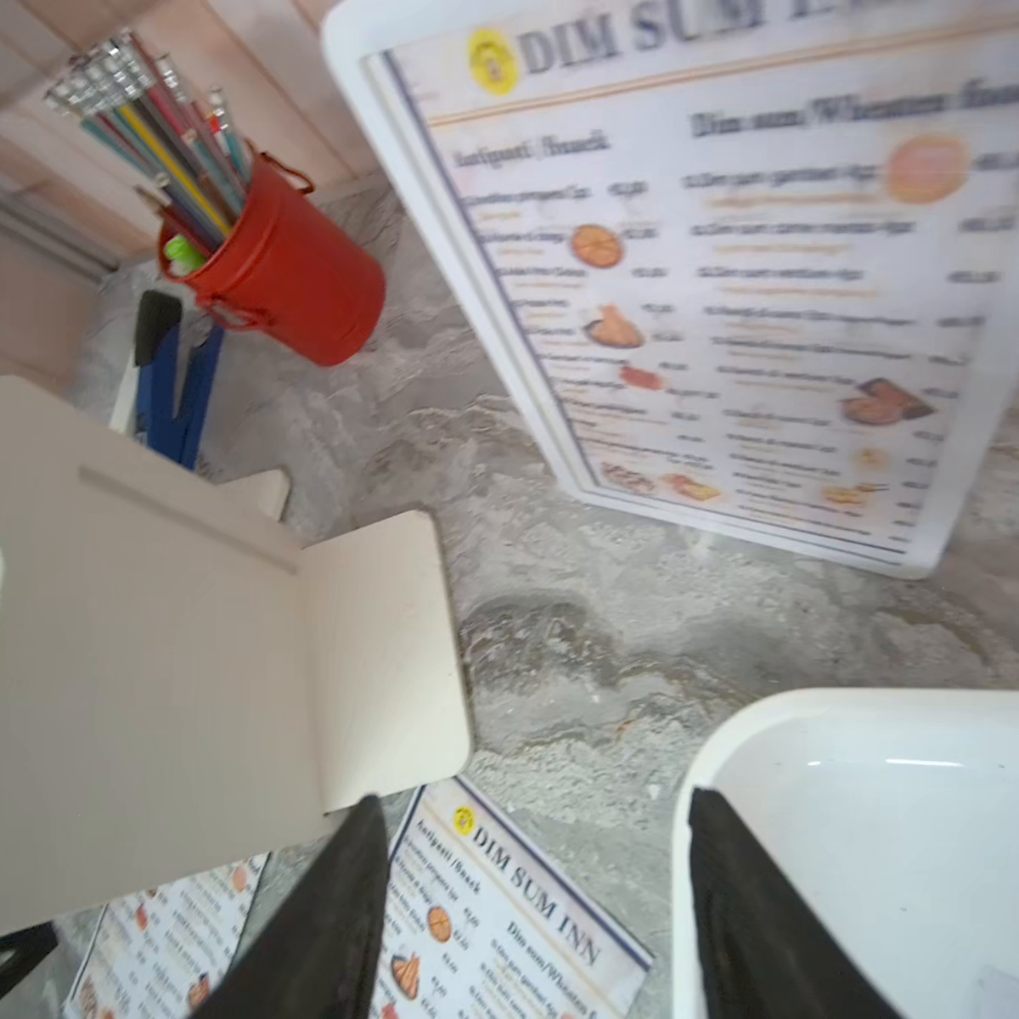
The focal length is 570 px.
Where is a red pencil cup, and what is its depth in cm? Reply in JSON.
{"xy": [290, 281], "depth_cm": 37.3}
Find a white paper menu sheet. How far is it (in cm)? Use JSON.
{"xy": [500, 942], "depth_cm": 28.2}
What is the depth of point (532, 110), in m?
0.15
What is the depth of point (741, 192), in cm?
14.3
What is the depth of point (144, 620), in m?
0.23
